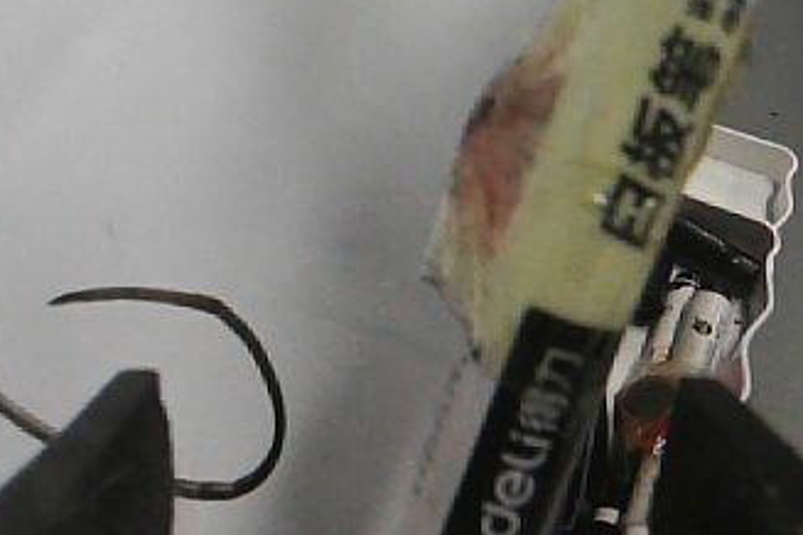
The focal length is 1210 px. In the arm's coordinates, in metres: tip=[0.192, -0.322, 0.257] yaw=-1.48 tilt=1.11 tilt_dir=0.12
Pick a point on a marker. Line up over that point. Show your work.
Marker: pixel (612, 192)
Spot straight below the gripper: (412, 480)
Offset right in the image ≈ 0.018 m
Offset up in the image ≈ 0.013 m
Image right, in the arm's axes = (cos(yaw), sin(yaw)) = (cos(-1.48), sin(-1.48)) = (0.091, -0.996)
Image up, in the arm's axes = (-sin(yaw), cos(yaw)) = (0.996, 0.091)
Move = offset right × image right + offset up × image up = 0.018 × (0.091, -0.996) + 0.013 × (0.996, 0.091) = (0.015, -0.017) m
Goal = tip + move = (0.192, -0.322) + (0.015, -0.017) = (0.207, -0.339) m
Distance to move = √(0.015² + (-0.017)²) = 0.023 m
Lined up before the move (within 0.02 m)? 0.023 ≥ 0.02, so no
